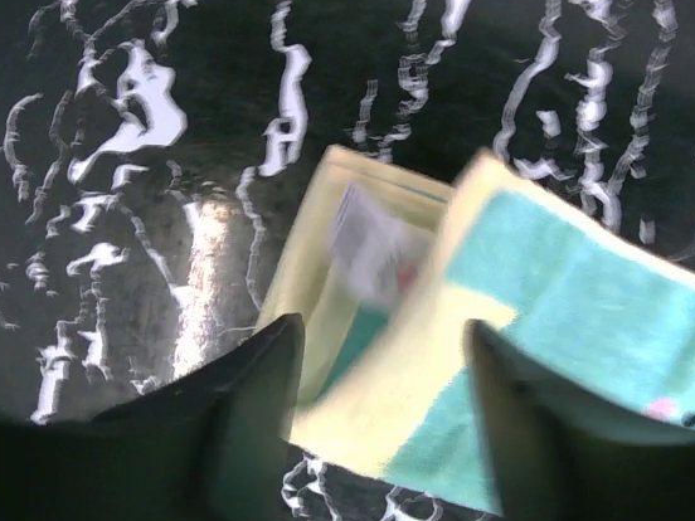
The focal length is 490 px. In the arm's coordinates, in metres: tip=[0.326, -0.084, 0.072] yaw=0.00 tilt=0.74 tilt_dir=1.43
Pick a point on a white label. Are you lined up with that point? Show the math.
White label: at (378, 249)
Spot straight below the gripper: (368, 301)
Offset right in the picture ≈ 0.003 m
Offset up in the picture ≈ 0.022 m
Picture right, in the arm's axes = (cos(yaw), sin(yaw)) = (cos(0.00), sin(0.00)) = (1.000, 0.000)
Picture up, in the arm's axes = (-sin(yaw), cos(yaw)) = (0.000, 1.000)
Move = offset right × picture right + offset up × picture up = 0.003 × (1.000, 0.000) + 0.022 × (0.000, 1.000) = (0.003, 0.022) m
Goal = tip + move = (0.326, -0.084) + (0.003, 0.022) = (0.329, -0.062) m
Distance to move = √(0.003² + 0.022²) = 0.022 m
Lined up (within 0.02 m)? 0.022 ≥ 0.02, so no
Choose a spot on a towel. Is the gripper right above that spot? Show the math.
Towel: at (644, 331)
Spot straight below the gripper: (368, 301)
Offset right in the picture ≈ 0.121 m
Offset up in the picture ≈ -0.014 m
Picture right, in the arm's axes = (cos(yaw), sin(yaw)) = (cos(0.00), sin(0.00)) = (1.000, 0.000)
Picture up, in the arm's axes = (-sin(yaw), cos(yaw)) = (0.000, 1.000)
Move = offset right × picture right + offset up × picture up = 0.121 × (1.000, 0.000) + (-0.014) × (0.000, 1.000) = (0.121, -0.014) m
Goal = tip + move = (0.326, -0.084) + (0.121, -0.014) = (0.447, -0.098) m
Distance to move = √(0.121² + (-0.014)²) = 0.122 m
Lined up (within 0.02 m)? 0.122 ≥ 0.02, so no
